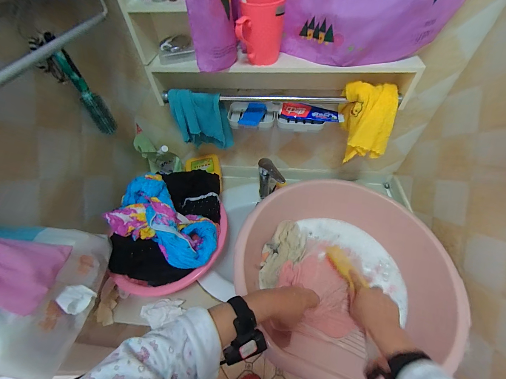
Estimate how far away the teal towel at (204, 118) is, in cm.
62.8
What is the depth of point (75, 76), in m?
0.496
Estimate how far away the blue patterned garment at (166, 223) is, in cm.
55.6
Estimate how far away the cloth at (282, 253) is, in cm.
64.3
